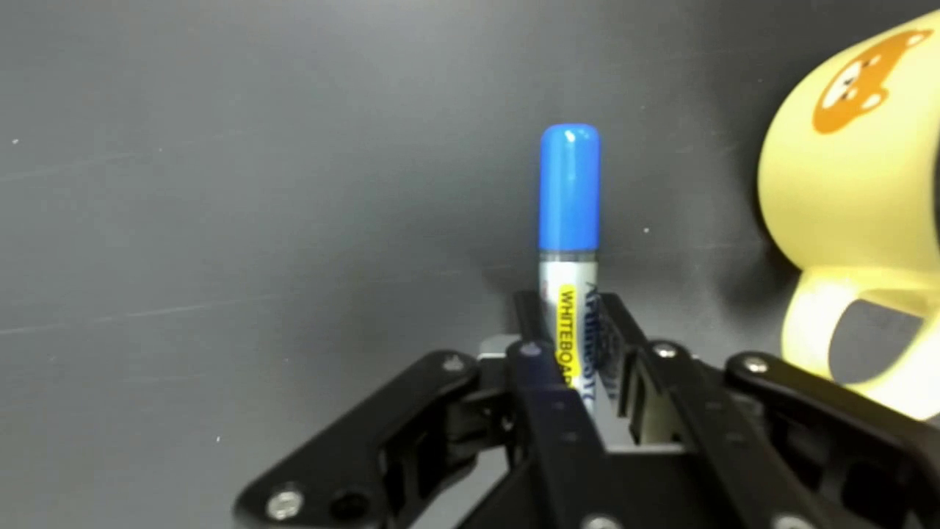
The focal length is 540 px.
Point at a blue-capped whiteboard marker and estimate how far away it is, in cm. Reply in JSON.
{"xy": [569, 193], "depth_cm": 15.9}
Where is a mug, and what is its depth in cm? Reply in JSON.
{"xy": [850, 166], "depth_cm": 13.9}
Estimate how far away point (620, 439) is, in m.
0.209
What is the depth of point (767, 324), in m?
0.201
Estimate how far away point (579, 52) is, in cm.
18.6
